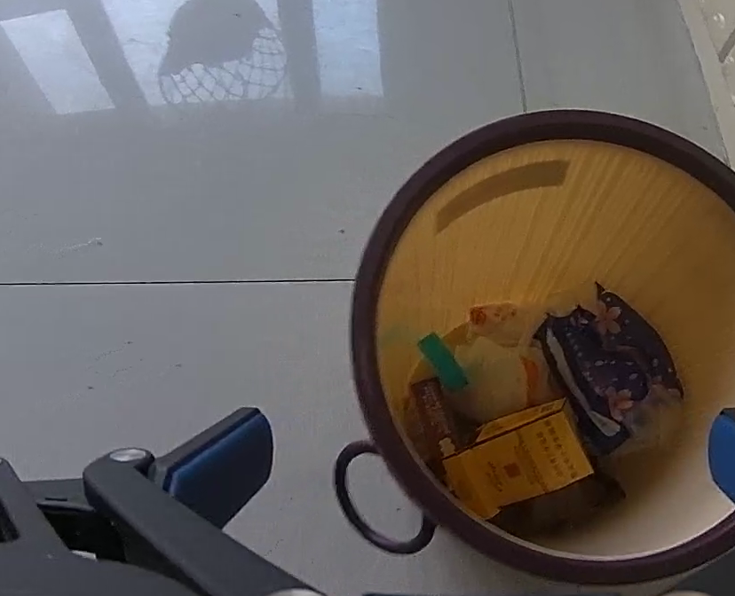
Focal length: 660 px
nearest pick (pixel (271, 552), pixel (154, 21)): Pixel (271, 552)
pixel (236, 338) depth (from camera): 56.8 centimetres
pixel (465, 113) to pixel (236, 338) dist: 31.4 centimetres
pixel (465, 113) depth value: 64.4 centimetres
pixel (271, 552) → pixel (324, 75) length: 46.4 centimetres
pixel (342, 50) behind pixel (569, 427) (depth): 25.7 centimetres
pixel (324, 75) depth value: 66.7 centimetres
